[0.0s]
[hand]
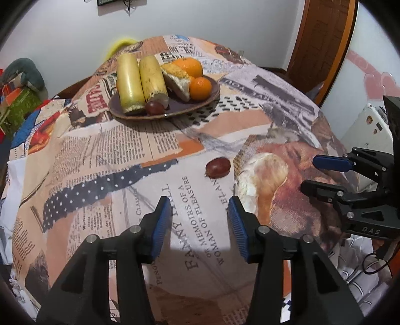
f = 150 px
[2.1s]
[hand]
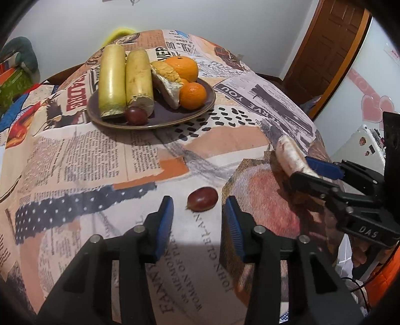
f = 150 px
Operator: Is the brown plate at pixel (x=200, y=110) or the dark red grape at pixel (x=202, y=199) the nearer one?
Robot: the dark red grape
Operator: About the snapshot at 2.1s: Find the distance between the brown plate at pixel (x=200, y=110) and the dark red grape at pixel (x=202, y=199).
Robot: 11 centimeters
